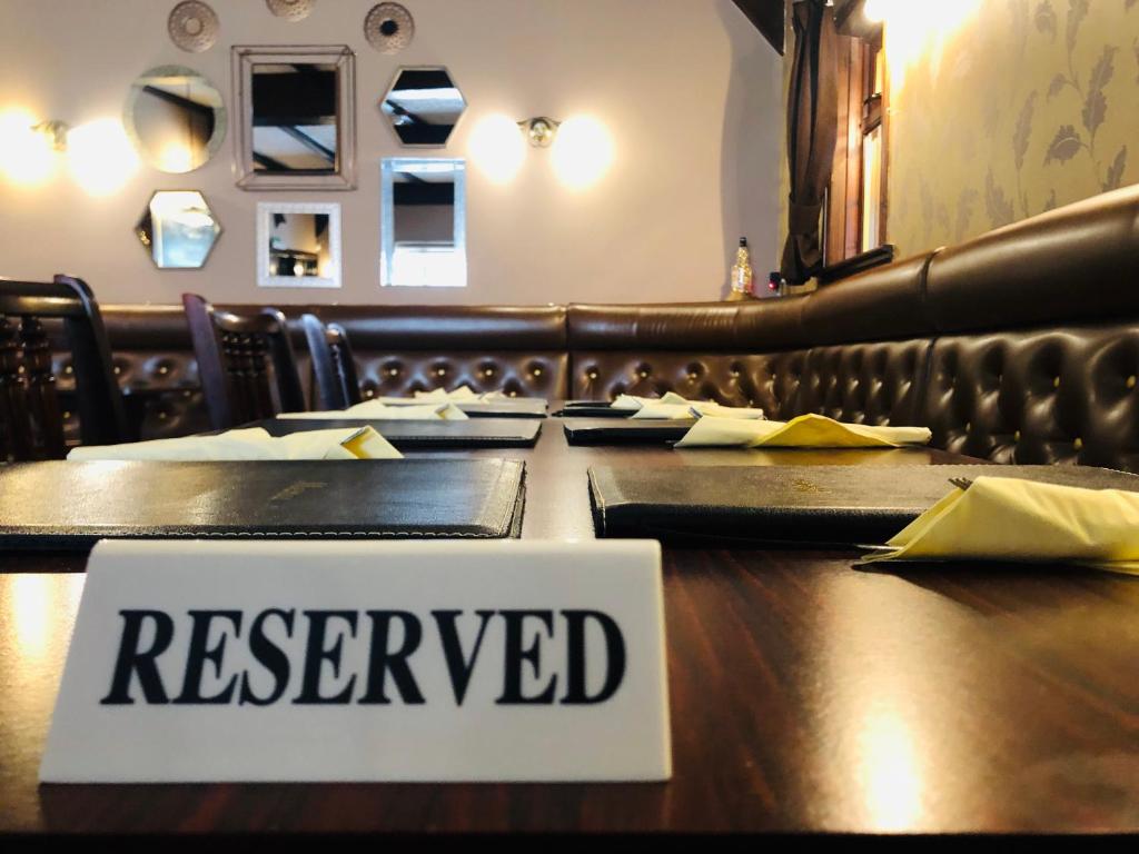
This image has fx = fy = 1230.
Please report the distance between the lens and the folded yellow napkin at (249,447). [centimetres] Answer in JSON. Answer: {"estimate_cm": 83}
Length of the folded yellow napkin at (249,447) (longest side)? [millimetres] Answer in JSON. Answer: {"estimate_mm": 223}
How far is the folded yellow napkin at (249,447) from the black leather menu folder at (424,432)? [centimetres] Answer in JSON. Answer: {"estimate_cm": 17}
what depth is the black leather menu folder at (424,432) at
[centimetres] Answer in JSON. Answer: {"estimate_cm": 97}
